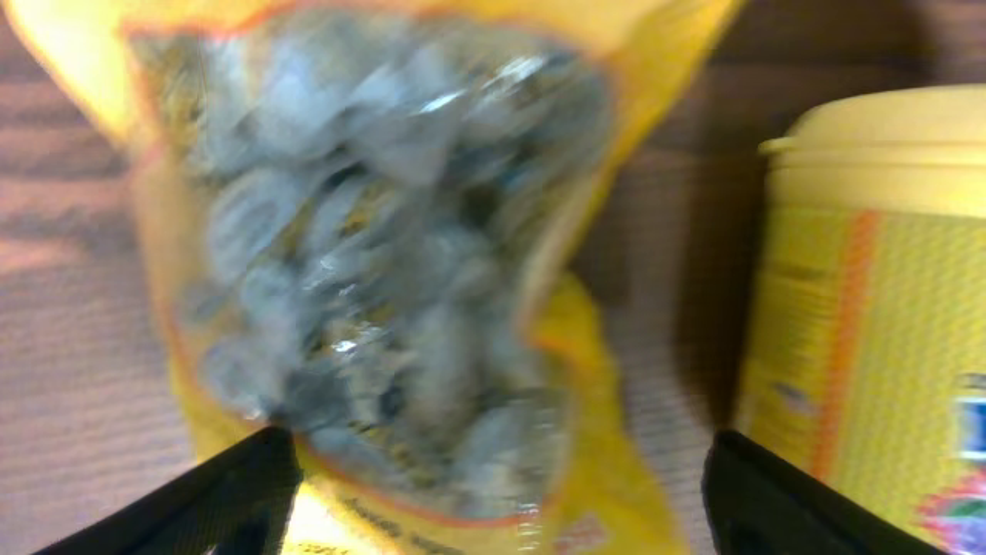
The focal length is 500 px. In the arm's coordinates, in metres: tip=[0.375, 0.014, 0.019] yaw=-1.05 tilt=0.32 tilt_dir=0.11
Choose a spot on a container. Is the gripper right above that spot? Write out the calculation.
Container: pixel (860, 403)
Going straight down, the gripper lands at: (487, 436)
Error right in the picture ≈ 0.061 m
Error up in the picture ≈ 0.014 m
Picture right, in the arm's axes = (cos(yaw), sin(yaw)) = (cos(-1.05), sin(-1.05)) = (0.498, -0.867)
Picture up, in the arm's axes = (-sin(yaw), cos(yaw)) = (0.867, 0.498)
Move = error right × picture right + error up × picture up = 0.061 × (0.498, -0.867) + 0.014 × (0.867, 0.498) = (0.043, -0.046) m
New position = tip + move = (0.375, 0.014) + (0.043, -0.046) = (0.418, -0.032) m
Distance to move = √(0.043² + (-0.046)²) = 0.063 m
Lined up (within 0.02 m)? 0.063 ≥ 0.02, so no
